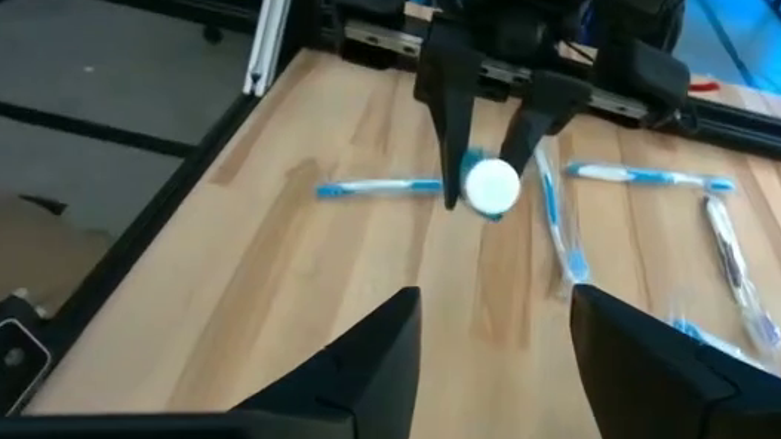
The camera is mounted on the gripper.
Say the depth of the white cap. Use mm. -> 198
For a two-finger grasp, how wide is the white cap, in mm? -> 23
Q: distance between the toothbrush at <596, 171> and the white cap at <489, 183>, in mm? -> 313
